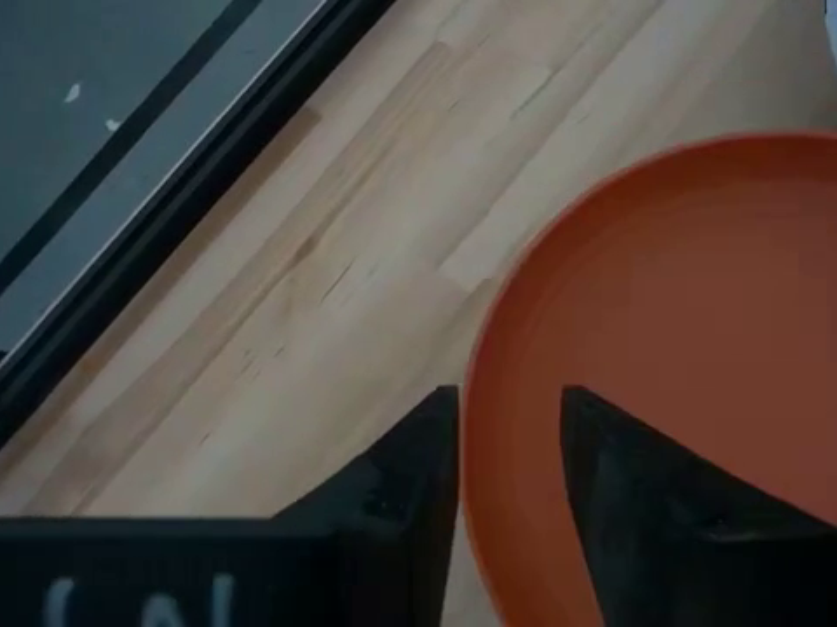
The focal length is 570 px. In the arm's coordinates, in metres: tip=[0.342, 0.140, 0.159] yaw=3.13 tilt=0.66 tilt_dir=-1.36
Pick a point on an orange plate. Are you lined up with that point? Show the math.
Orange plate: pixel (743, 349)
Where the gripper would land if lowered straight down: (541, 446)
Gap right in the image ≈ 0.071 m
Gap up in the image ≈ 0.033 m
Image right, in the arm's axes = (cos(yaw), sin(yaw)) = (cos(3.13), sin(3.13)) = (-1.000, 0.012)
Image up, in the arm's axes = (-sin(yaw), cos(yaw)) = (-0.012, -1.000)
Move = gap right * image right + gap up * image up = 0.071 * (-1.000, 0.012) + 0.033 * (-0.012, -1.000) = (-0.071, -0.032) m
Target = tip + move = (0.342, 0.140) + (-0.071, -0.032) = (0.271, 0.108) m
Length of the move = sqrt((-0.071)^2 + (-0.032)^2) = 0.078 m
Lined up (within 0.02 m)? 0.078 >= 0.02, so no
